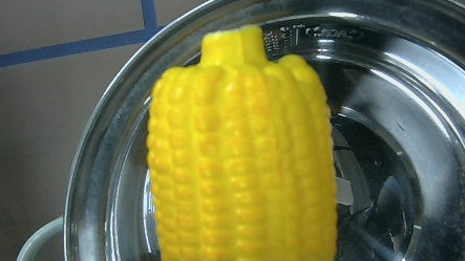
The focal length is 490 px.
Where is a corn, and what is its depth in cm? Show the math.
Pixel: (240, 145)
Opposite edges: (154, 205), (334, 190)
Size in pixels = √((334 - 154)² + (205 - 190)²) = 181 px
True size ≈ 5.3 cm
Depth = focal length · true size / size in pixels = 490 · 5.3 / 181 = 14.3 cm
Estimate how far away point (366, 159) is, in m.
0.306
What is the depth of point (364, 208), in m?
0.309
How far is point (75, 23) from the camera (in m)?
0.380
